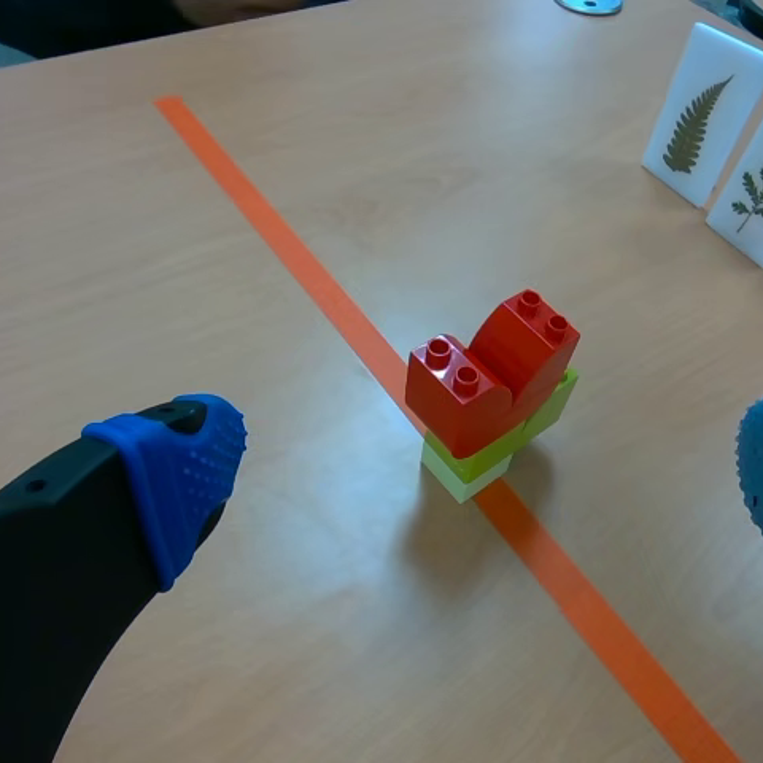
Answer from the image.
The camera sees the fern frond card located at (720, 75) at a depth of 0.406 m.
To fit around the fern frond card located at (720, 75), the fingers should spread 0.056 m.
